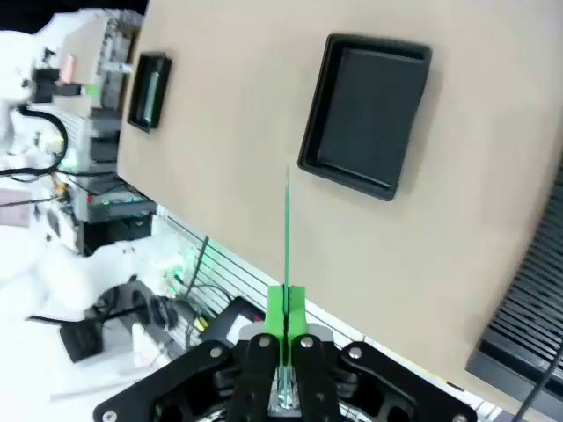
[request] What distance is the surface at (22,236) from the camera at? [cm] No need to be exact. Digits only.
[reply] 233
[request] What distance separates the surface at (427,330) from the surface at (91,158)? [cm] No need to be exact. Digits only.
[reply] 184
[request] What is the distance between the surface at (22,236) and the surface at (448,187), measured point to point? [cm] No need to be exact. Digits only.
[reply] 337
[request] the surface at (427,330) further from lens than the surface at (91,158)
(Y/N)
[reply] N.
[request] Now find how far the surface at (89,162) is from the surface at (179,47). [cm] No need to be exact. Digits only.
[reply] 131
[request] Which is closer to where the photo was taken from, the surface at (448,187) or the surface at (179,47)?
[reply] surface at (448,187)
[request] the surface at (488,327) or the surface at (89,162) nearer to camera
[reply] surface at (488,327)
